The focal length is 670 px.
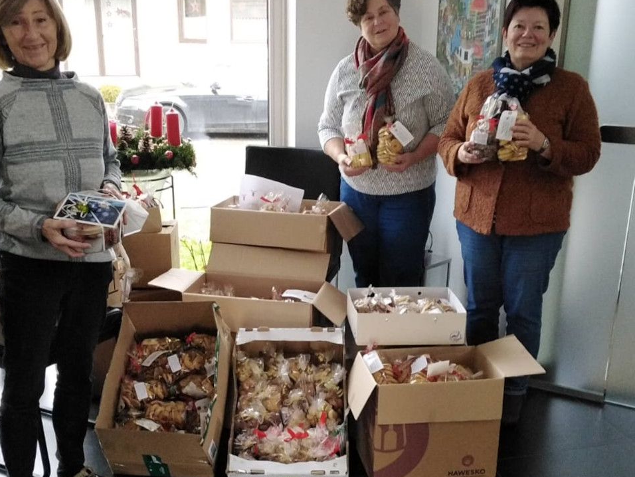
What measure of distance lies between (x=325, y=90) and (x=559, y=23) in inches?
49.4

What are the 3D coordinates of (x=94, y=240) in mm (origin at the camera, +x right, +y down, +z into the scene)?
(-525, 4, 1558)

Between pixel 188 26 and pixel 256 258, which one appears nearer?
pixel 256 258

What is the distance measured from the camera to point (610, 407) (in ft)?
8.47

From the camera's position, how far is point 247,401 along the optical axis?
214 centimetres

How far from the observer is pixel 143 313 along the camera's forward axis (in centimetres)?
224

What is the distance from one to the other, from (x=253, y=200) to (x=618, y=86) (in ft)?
4.54

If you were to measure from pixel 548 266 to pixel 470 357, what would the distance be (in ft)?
1.32

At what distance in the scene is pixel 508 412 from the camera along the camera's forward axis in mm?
2375

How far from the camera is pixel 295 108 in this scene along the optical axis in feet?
10.5

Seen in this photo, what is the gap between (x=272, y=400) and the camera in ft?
7.01

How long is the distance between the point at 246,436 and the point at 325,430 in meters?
0.25

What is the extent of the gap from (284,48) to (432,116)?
1181 millimetres

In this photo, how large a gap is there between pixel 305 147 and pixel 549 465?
168 cm

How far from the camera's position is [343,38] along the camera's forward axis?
123 inches

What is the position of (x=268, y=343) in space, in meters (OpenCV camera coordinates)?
(-0.17, 0.36, 2.30)

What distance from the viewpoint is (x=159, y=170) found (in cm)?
270

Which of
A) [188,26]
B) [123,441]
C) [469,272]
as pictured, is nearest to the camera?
[123,441]

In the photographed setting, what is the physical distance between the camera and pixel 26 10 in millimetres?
1512

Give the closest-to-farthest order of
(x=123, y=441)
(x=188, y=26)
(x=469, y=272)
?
(x=123, y=441)
(x=469, y=272)
(x=188, y=26)

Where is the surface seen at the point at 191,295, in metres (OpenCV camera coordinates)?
(-0.44, 0.20, 2.33)

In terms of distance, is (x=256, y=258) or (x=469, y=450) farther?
(x=256, y=258)

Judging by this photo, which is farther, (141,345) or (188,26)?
(188,26)
